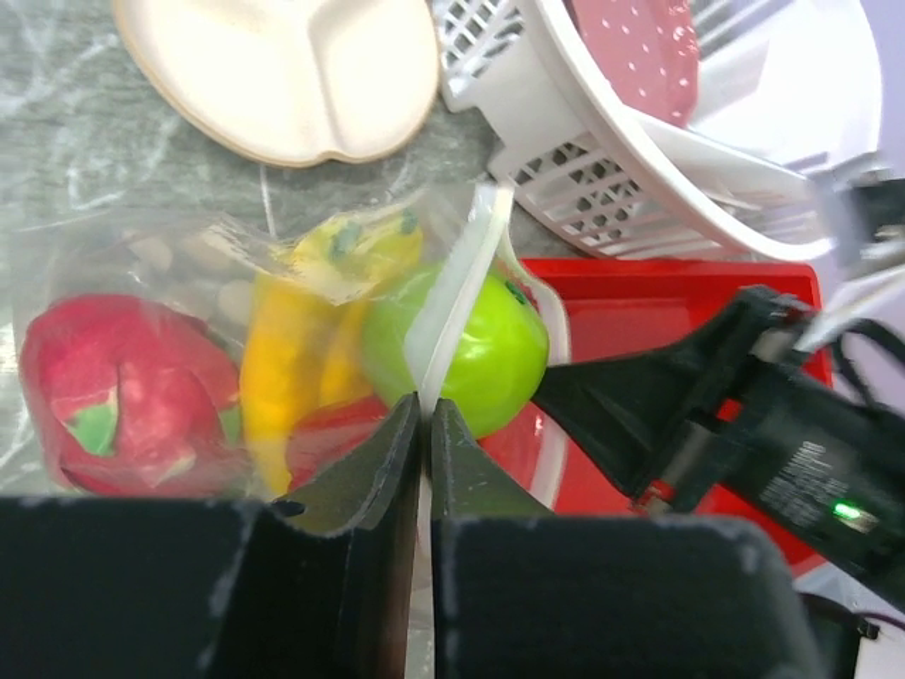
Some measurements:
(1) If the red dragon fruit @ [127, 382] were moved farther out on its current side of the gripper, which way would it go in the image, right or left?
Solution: left
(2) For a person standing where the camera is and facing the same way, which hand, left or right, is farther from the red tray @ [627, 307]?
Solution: left
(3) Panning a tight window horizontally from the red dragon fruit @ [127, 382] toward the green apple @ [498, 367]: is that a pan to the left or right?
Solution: right
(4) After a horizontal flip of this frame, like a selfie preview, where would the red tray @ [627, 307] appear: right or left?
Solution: left
